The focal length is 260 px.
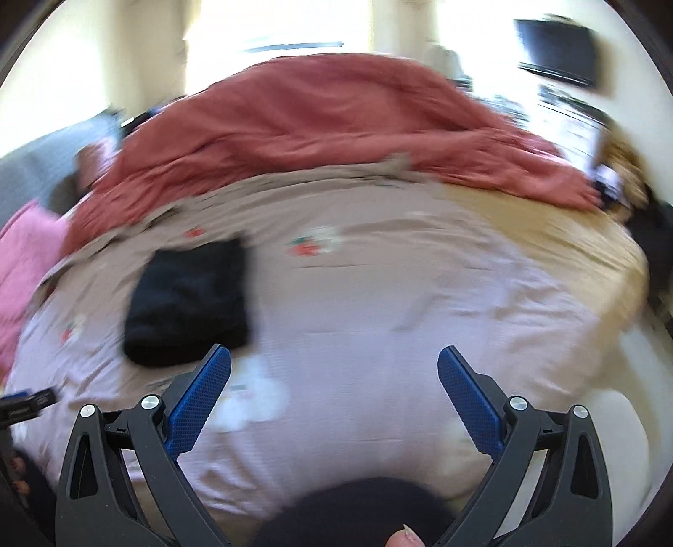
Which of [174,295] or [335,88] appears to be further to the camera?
[335,88]

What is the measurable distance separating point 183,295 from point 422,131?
0.78 m

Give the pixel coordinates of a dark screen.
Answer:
(555, 50)

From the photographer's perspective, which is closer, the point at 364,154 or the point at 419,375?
the point at 419,375

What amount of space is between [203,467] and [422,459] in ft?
0.71

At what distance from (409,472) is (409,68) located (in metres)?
0.99

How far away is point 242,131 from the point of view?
25.25 inches

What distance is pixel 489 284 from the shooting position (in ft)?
1.09

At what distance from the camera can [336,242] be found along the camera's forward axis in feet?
1.46

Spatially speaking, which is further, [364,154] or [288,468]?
[364,154]

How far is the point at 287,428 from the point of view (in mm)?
221

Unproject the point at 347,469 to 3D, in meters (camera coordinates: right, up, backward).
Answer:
(0.012, -0.177, -0.188)

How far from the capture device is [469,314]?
302 millimetres

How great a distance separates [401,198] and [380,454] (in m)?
0.52

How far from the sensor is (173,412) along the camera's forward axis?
0.06 metres

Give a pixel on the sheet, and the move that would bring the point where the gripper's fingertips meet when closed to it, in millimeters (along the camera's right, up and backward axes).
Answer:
(378, 295), offset (59, 12, -219)

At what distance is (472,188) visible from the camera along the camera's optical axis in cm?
60.1

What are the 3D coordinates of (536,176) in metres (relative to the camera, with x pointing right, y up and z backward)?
(0.594, 0.294, -0.545)

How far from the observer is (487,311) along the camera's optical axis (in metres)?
0.30
